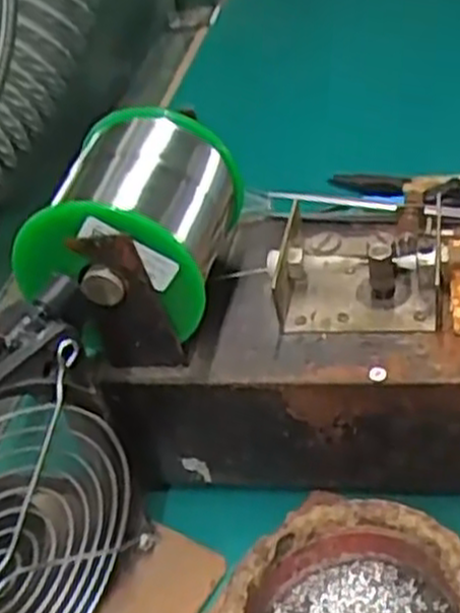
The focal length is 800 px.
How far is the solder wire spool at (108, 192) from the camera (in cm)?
31.9
